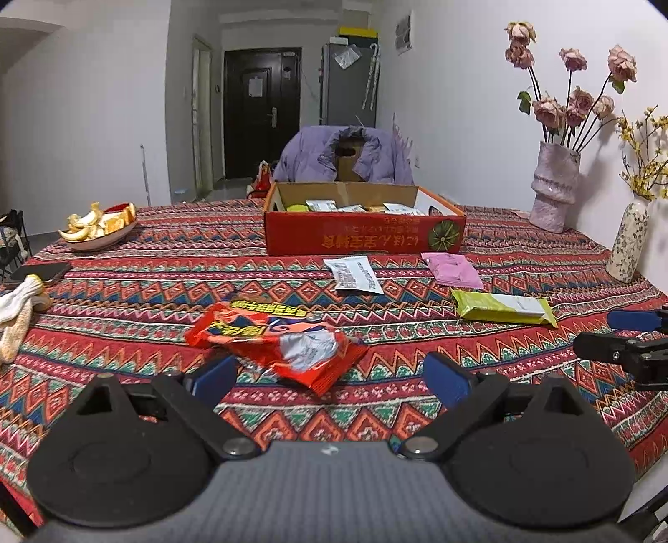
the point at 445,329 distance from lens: 0.328 metres
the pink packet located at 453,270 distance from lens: 0.417 metres
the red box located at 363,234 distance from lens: 0.472 metres
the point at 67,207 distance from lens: 2.357 metres
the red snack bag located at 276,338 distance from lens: 0.253 metres
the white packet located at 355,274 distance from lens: 0.410 metres
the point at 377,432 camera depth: 0.213 metres
